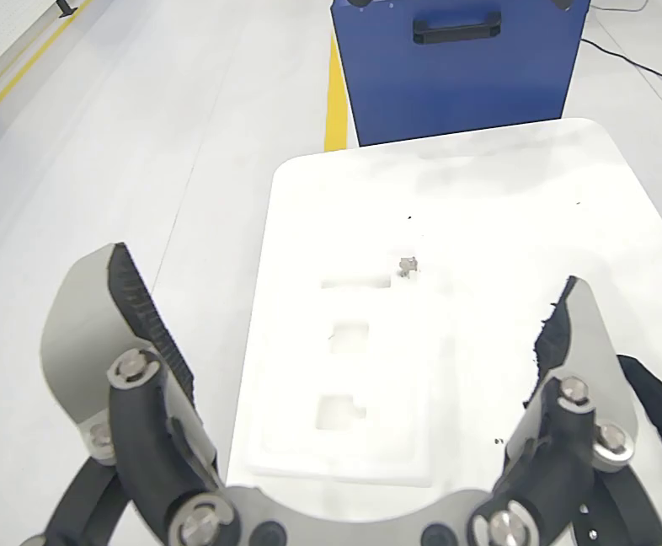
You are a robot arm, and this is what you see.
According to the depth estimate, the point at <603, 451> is 0.07m from the camera.
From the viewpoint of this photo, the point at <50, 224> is 1.84m away.
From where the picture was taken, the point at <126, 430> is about 0.08m away.
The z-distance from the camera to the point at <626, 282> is 0.49m.
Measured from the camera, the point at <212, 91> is 2.18m away.
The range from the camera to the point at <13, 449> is 1.24m.
